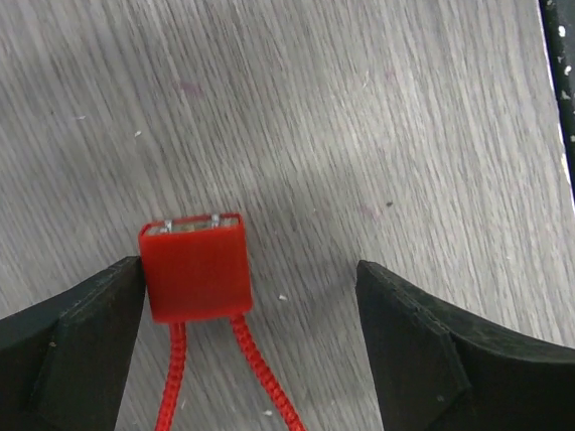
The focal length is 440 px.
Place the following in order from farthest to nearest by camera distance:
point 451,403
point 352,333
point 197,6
point 352,333 → point 197,6 → point 451,403

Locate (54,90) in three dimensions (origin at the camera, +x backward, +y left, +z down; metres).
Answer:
(-0.137, 0.076, -0.041)

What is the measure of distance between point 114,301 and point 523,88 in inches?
5.63

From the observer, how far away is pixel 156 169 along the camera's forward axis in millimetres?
145

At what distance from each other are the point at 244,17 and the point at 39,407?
0.118 m

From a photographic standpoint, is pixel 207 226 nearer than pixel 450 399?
No

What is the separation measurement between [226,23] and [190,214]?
6.4cm

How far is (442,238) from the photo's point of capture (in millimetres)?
158

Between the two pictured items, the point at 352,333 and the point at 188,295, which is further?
the point at 352,333

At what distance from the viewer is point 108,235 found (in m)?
0.150

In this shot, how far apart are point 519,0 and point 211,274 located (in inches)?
5.07

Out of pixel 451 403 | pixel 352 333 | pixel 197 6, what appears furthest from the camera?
pixel 352 333

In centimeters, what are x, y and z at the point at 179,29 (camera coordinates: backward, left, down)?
(-13.5, 3.4, -5.9)

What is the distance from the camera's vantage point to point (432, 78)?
0.472 feet

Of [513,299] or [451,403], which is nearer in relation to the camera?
[451,403]

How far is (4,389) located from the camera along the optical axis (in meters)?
0.064

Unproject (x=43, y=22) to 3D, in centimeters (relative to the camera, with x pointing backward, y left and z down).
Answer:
(-13.2, 7.7, -6.1)

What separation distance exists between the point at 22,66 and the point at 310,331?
135 mm

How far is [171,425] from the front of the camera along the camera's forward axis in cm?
17.0

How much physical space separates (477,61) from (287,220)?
80 mm

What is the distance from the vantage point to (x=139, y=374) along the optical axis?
164mm

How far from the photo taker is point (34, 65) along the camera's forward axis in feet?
0.442

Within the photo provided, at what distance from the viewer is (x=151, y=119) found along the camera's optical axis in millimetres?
141
